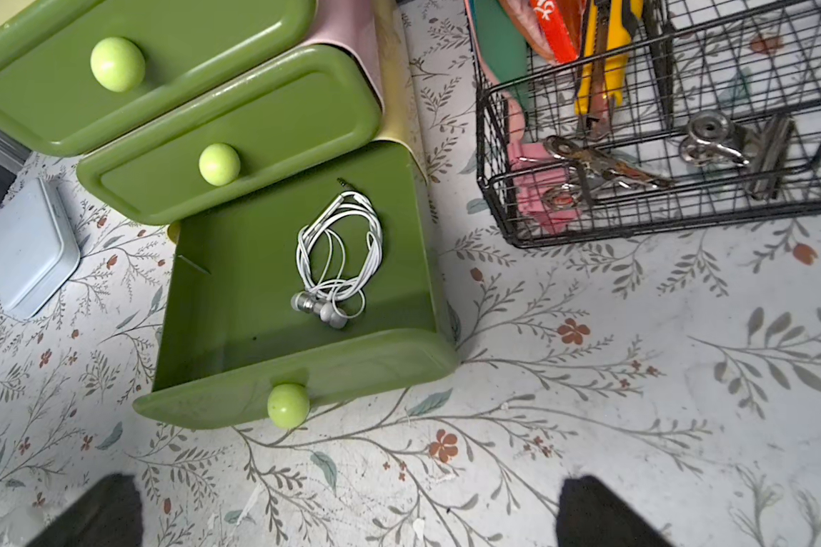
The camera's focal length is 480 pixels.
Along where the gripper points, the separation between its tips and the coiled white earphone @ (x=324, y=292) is 8.6 in.
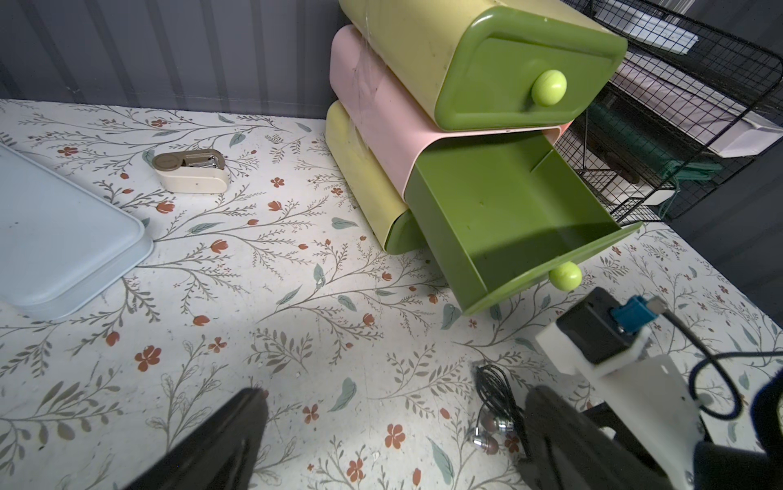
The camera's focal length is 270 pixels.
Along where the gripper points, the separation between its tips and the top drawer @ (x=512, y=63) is 6.3 in.
